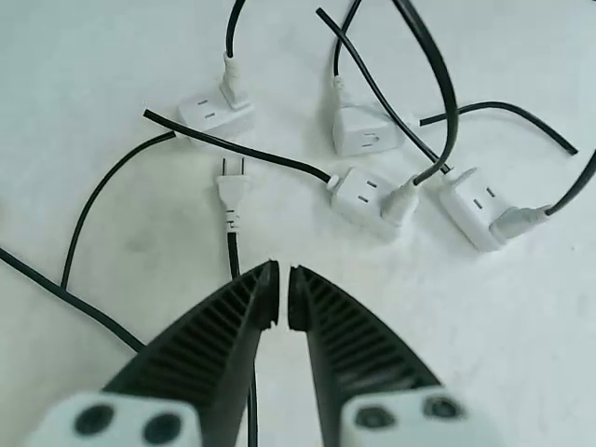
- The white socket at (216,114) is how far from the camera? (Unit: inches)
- Estimated at 11 in.
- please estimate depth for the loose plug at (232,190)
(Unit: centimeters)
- 28 cm or so.
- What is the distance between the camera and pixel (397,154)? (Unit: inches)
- Maybe 12 in.
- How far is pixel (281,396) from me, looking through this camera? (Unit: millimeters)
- The camera is 237 mm from pixel (281,396).
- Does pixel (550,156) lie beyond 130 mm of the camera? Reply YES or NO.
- YES
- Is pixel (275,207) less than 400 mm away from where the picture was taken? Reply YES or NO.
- YES
